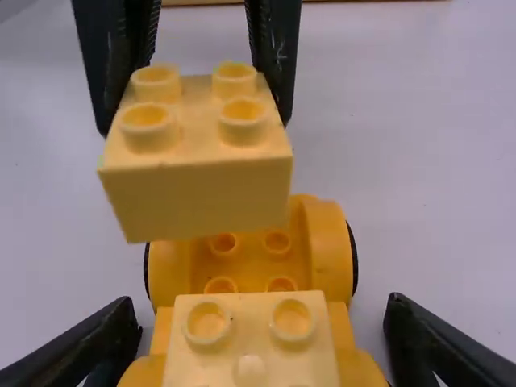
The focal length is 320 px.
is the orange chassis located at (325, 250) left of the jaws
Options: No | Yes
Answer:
No
